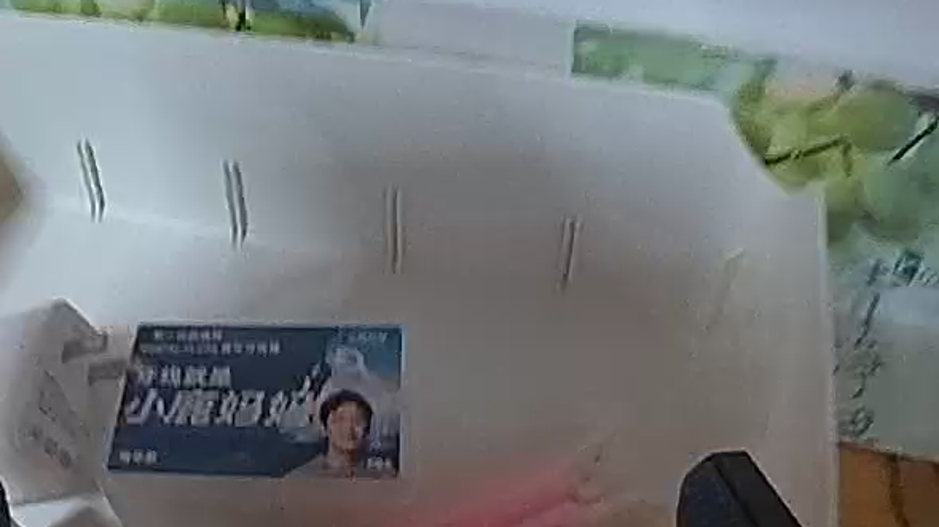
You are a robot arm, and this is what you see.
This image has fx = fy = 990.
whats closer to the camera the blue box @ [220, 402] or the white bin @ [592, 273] The blue box
